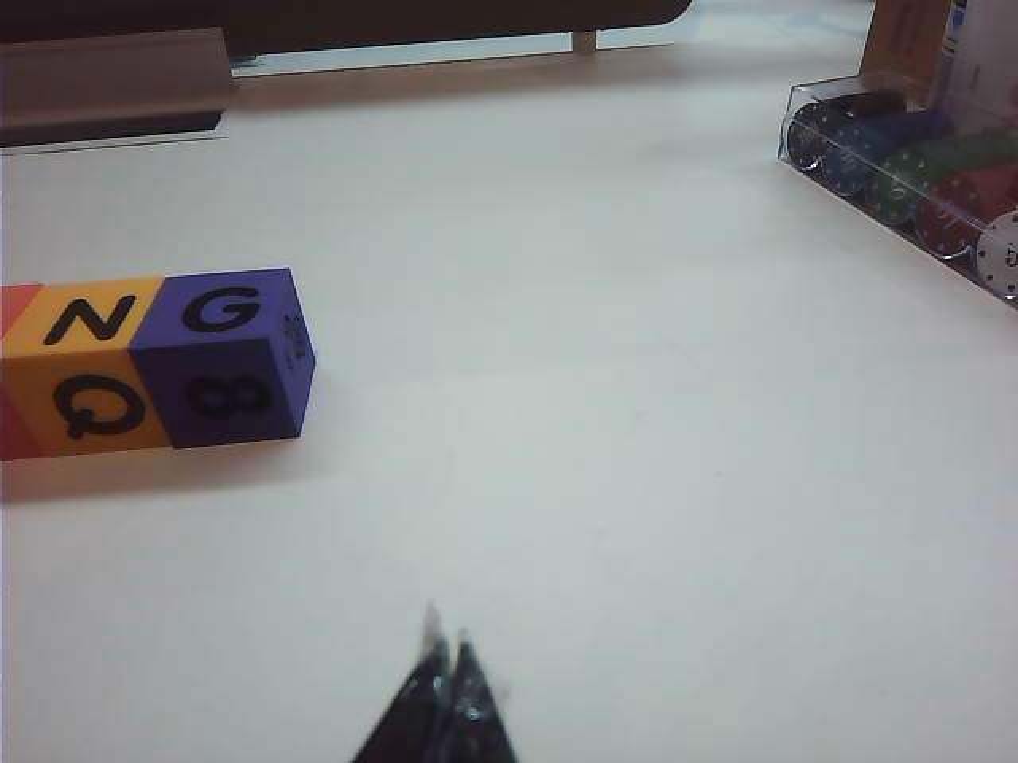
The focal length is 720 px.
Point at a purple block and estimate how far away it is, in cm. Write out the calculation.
Position in the image: (220, 348)
Opposite edges: (137, 366), (311, 350)
Size in the image = √((311 - 137)² + (366 - 350)²) = 175 px
Real size ≈ 7.0 cm
Distance = focal length · real size / size in the image = 720 · 7.0 / 175 = 28.8 cm
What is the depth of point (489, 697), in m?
0.208
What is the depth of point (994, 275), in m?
0.353
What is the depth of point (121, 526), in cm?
26.4
